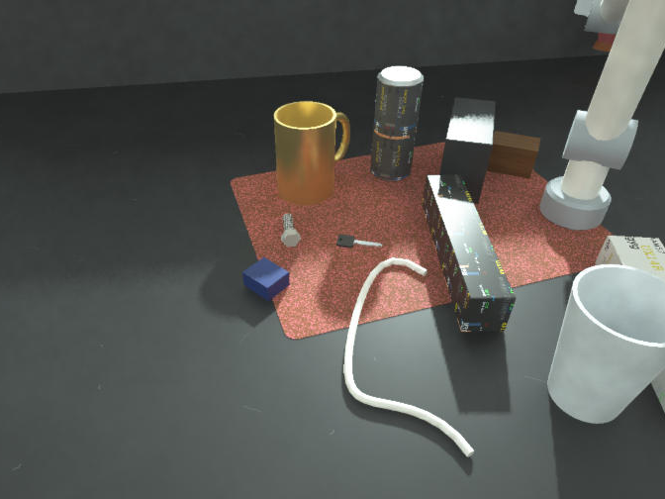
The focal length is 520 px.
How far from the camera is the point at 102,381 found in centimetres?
43.8

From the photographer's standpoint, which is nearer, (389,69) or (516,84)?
(389,69)

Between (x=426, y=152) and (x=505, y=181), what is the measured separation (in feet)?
0.381

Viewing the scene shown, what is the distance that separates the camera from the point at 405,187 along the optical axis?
677 millimetres

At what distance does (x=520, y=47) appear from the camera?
100.4cm

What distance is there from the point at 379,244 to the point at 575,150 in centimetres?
22.4

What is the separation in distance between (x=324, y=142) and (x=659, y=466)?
0.423 meters

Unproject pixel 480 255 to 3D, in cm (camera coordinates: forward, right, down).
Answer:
(50.9, 14.0, 0.6)

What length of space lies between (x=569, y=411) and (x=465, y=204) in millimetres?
233

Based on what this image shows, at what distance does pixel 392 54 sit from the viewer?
971mm

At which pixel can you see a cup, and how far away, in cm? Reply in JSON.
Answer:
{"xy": [609, 357], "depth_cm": 37.0}

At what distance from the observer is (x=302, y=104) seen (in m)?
0.631

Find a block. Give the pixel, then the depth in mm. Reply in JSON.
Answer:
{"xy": [266, 278], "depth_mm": 514}

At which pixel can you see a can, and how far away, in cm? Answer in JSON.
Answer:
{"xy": [395, 122], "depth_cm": 62.9}

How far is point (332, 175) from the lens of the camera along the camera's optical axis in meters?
0.641

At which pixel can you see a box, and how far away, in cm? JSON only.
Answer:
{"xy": [466, 256], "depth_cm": 50.7}

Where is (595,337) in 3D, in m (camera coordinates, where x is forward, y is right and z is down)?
(0.368, 0.177, 0.059)

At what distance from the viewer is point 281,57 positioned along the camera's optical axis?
938 mm

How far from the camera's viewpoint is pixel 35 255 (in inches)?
22.06
